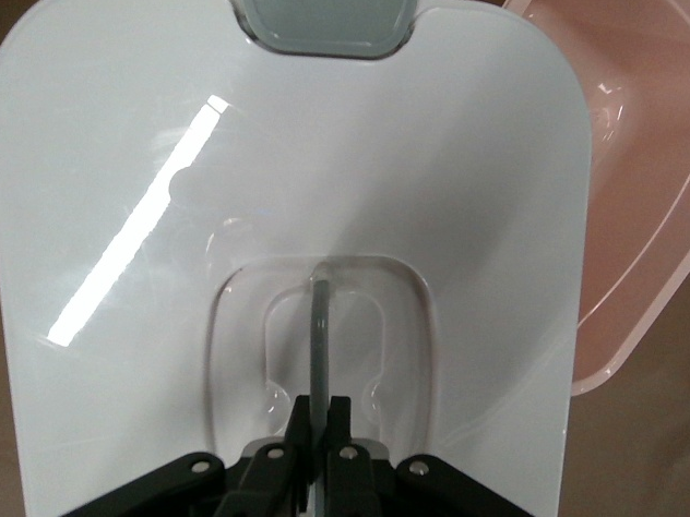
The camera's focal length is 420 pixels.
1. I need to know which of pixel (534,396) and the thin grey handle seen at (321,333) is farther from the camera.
pixel (534,396)
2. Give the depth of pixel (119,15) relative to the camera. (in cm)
14.2 cm
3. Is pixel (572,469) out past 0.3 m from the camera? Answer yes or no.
yes
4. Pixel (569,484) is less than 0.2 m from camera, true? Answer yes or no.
no
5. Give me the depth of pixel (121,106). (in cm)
15.1 cm
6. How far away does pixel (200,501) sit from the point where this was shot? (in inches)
4.1 in
